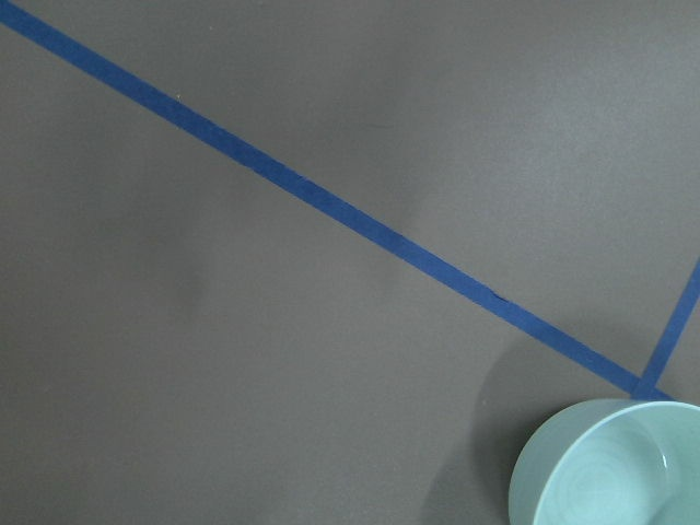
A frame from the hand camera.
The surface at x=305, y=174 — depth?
0.240 m

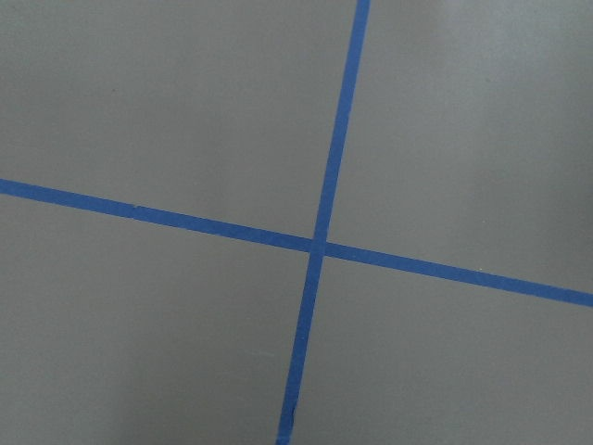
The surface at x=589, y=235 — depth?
0.331 m

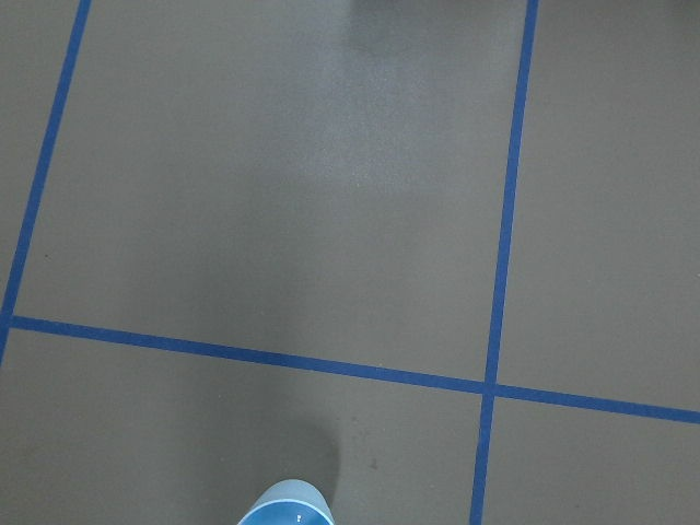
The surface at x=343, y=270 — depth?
0.427 m

